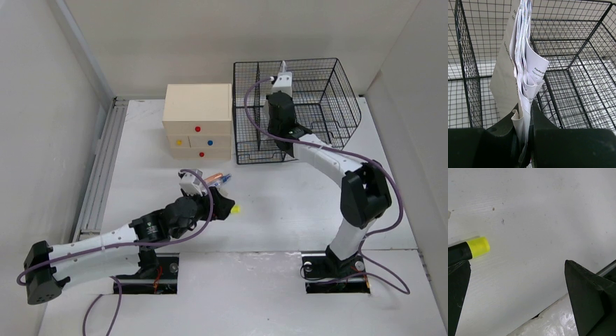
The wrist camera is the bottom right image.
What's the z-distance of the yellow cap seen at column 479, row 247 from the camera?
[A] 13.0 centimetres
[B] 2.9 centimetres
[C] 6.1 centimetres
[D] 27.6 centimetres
[D]
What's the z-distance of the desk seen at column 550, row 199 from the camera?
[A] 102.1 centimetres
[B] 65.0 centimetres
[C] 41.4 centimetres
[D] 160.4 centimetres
[C]
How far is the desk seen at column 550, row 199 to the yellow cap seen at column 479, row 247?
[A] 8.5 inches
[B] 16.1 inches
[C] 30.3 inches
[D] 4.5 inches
[A]
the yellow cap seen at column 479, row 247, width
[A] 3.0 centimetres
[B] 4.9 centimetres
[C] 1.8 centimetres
[A]
